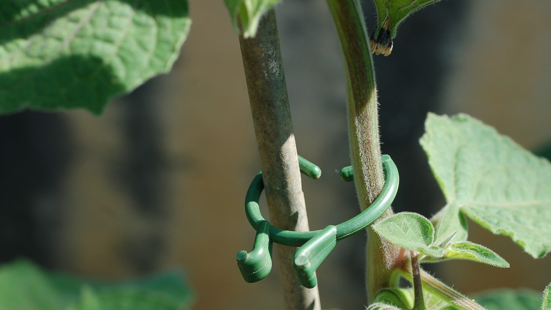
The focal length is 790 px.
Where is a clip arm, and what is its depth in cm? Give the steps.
Location: (313, 256)
Endpoints: (298, 281), (331, 225)
Size in pixels = √((331 - 298)² + (281 - 225)²) = 65 px
Real size ≈ 1.5 cm
Depth = focal length · real size / size in pixels = 790 · 1.5 / 65 = 18.2 cm
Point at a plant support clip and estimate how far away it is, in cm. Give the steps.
Location: (310, 239)
Endpoints: (237, 262), (398, 183)
Size in pixels = √((398 - 237)² + (262 - 183)²) = 179 px
Real size ≈ 4.4 cm
Depth = focal length · real size / size in pixels = 790 · 4.4 / 179 = 19.4 cm
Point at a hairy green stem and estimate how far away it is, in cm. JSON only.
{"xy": [464, 304], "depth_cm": 21.2}
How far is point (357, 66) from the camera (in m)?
0.191
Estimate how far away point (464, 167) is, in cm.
27.6
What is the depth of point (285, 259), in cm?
22.6
